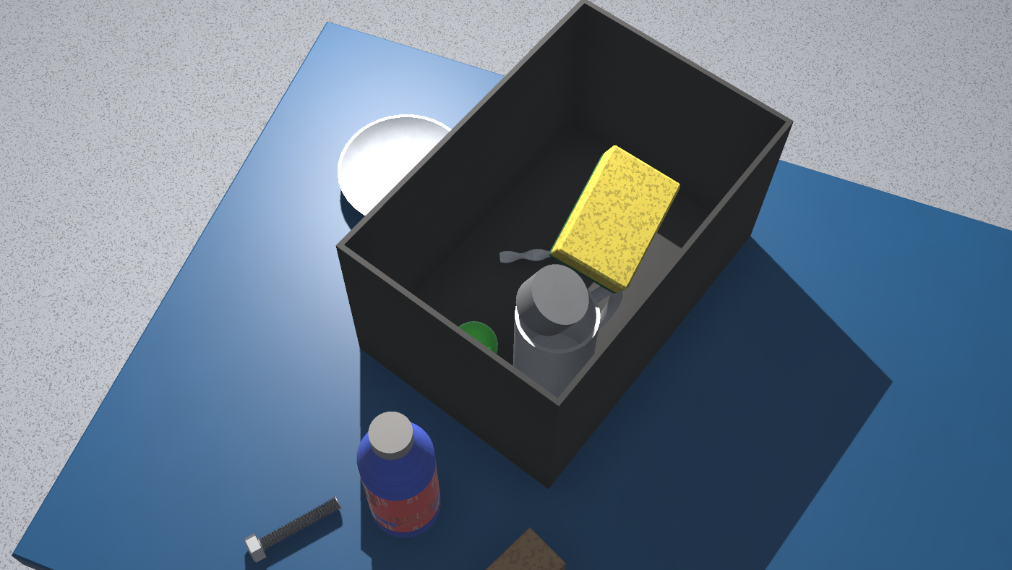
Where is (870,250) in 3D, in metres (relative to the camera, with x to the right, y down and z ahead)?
(0.324, -0.031, 1.029)

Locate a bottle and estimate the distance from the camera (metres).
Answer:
(399,475), 0.797 metres

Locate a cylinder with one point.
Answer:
(552, 300)

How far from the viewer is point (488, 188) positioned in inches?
39.38

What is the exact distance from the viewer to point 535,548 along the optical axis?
2.786 ft

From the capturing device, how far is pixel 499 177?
3.308 ft

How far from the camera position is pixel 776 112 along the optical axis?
2.918 feet

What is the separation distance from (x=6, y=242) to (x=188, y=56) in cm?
49.1

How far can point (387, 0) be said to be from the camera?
2282mm

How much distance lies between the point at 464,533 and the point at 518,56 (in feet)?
4.792

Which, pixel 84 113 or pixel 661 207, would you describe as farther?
pixel 84 113

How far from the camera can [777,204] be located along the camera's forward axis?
3.449ft

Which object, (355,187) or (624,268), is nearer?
(624,268)

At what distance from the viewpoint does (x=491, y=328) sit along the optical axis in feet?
3.231

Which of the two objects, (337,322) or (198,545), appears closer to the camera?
(198,545)

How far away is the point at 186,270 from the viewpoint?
1.013 meters

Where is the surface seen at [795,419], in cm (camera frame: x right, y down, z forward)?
(23.8, 11.0, 95.1)

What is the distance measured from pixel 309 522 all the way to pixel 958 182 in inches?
62.20

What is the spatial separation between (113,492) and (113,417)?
0.065 m
